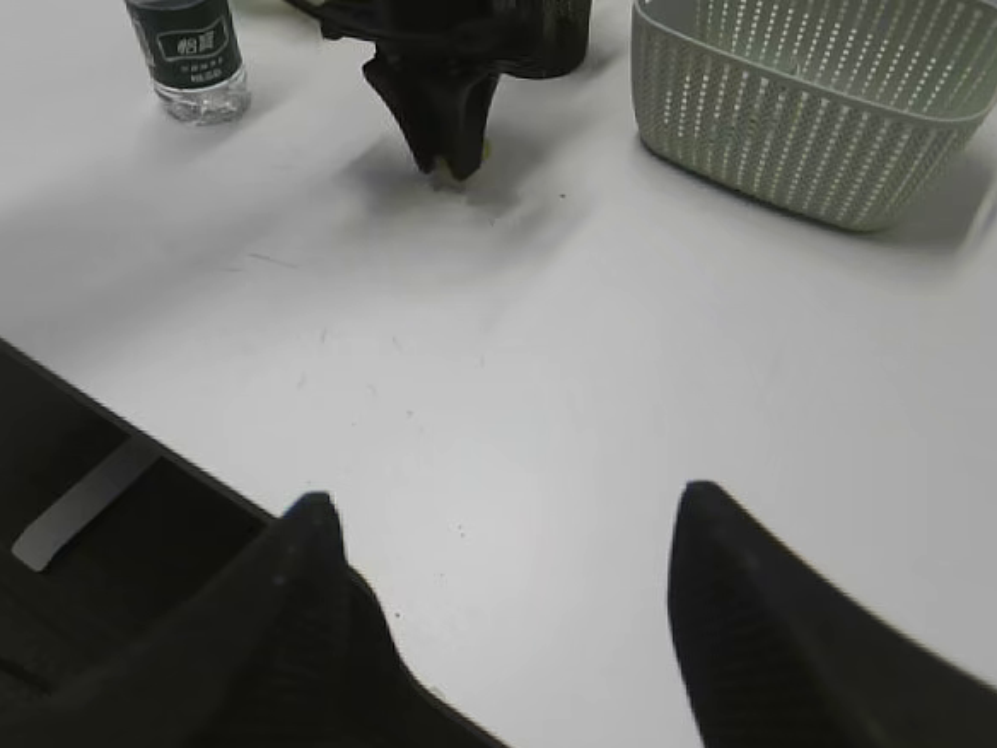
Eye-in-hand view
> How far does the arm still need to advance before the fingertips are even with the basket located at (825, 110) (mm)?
approx. 357 mm
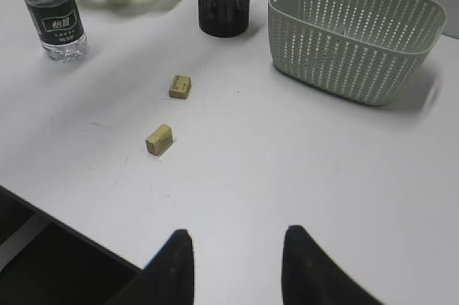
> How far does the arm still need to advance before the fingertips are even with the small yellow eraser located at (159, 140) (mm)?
approx. 315 mm
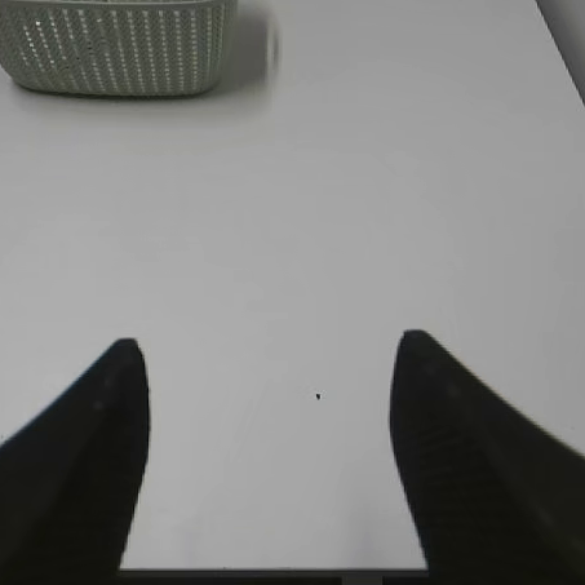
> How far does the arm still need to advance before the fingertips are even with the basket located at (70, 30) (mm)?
approx. 387 mm
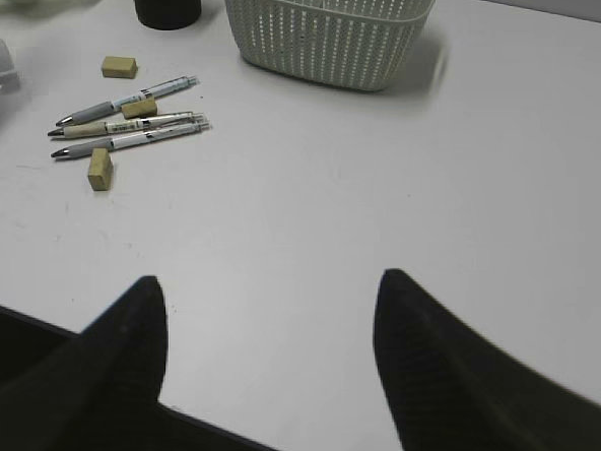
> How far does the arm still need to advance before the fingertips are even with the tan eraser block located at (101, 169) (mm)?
approx. 299 mm
